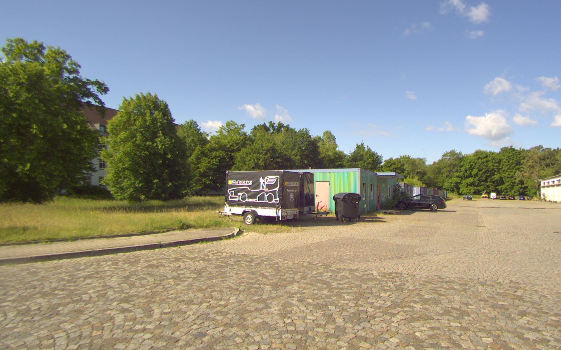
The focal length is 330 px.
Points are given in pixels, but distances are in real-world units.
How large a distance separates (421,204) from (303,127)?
3596 centimetres

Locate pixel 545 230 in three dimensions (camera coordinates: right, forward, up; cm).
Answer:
(1037, 1263, -210)

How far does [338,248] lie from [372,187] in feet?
59.8

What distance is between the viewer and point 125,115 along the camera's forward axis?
39.1 metres

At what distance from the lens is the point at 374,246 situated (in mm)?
9016

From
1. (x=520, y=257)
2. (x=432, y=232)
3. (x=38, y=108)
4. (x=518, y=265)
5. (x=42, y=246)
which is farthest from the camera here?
(x=38, y=108)

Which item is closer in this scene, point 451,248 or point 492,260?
point 492,260

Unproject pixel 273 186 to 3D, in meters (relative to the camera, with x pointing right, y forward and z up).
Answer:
(-0.31, 14.31, -0.45)

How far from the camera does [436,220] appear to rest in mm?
16987

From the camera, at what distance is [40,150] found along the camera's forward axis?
75.1ft

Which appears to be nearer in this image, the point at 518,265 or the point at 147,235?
the point at 518,265

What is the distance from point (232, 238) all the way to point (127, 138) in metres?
33.3

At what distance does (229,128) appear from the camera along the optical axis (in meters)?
76.8

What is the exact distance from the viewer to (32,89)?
930 inches

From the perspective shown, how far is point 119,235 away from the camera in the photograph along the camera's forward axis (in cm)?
1024

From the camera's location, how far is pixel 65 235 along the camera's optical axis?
9744 mm

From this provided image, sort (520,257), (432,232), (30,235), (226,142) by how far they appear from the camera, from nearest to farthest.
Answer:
(520,257)
(30,235)
(432,232)
(226,142)

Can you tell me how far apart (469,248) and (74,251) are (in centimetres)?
1024

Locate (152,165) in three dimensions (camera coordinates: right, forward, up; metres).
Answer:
(-14.49, 38.47, 0.99)

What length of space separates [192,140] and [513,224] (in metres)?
56.5

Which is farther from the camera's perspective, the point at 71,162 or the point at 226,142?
the point at 226,142

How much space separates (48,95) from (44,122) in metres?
3.40

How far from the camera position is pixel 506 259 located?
7344 millimetres
